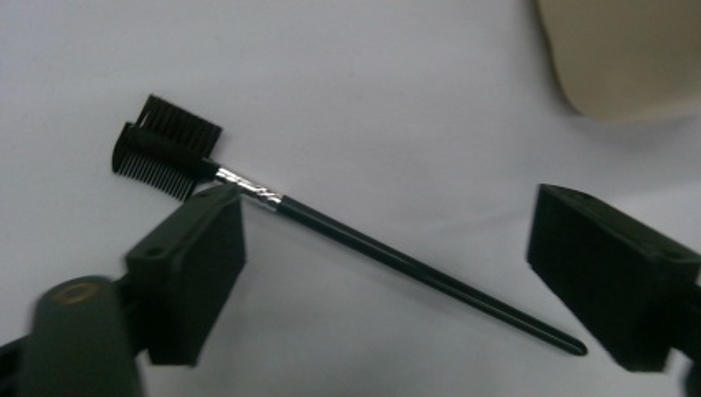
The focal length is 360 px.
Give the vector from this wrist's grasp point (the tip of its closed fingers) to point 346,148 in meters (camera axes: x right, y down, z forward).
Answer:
(-0.011, -0.019, 0.011)

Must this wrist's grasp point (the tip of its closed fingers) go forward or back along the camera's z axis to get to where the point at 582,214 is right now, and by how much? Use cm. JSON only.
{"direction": "back", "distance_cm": 3.4}

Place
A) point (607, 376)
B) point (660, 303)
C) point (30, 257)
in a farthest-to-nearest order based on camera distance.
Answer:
point (607, 376) > point (30, 257) > point (660, 303)

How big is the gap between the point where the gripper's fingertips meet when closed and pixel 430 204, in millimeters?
23

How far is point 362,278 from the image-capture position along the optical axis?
0.391 ft

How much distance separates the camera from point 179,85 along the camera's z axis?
0.382 ft

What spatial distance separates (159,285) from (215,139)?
6.1cm

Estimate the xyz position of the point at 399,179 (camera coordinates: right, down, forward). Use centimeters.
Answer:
(1.7, -0.7, 12.4)

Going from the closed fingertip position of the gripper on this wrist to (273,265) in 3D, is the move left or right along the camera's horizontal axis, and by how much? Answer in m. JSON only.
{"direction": "left", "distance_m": 0.035}

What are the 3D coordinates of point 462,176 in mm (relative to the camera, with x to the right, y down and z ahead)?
(40, -8, 128)

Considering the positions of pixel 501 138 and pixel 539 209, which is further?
pixel 501 138

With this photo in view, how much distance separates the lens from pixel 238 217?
93 mm

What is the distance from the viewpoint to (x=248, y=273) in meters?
0.114

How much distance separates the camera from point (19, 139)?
0.353 feet

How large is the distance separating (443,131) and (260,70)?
0.220 feet

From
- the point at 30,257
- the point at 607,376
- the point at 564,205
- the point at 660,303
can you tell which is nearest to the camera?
the point at 660,303

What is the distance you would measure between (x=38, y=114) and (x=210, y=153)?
5.3cm

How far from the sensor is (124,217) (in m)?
0.110

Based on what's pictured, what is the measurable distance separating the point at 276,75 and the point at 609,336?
0.377ft

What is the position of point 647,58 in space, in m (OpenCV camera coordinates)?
(0.080, -0.038, 0.096)

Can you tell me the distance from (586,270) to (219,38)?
12.5 cm

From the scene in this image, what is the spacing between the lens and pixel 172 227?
0.074m

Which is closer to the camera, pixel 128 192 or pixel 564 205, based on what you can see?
pixel 564 205

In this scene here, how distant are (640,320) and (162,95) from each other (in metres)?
0.136

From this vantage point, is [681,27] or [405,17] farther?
[405,17]

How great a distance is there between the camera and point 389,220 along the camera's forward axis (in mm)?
122

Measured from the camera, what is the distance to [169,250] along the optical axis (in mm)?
65
